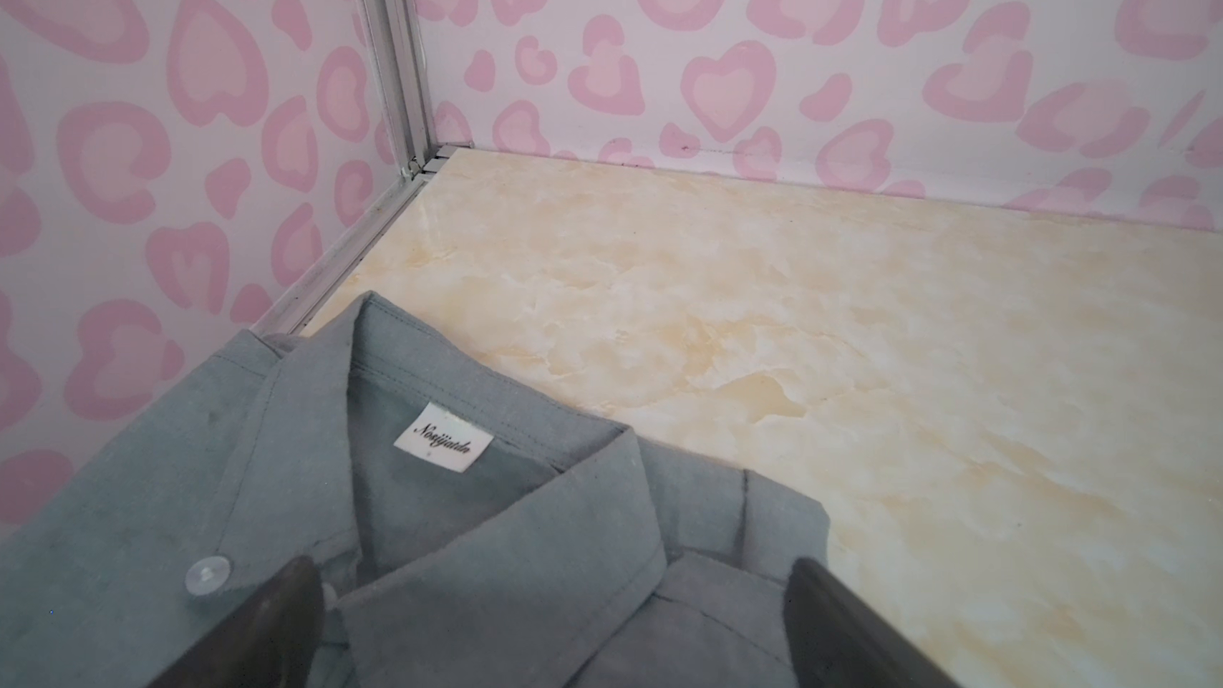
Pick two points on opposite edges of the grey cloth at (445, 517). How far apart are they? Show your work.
True size ≈ 29.1 cm
Endpoints: (38, 517), (826, 517)
Apparent size = 826 - 38 = 788 px
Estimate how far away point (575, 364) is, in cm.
26.6
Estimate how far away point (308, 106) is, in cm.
37.6
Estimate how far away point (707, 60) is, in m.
0.39
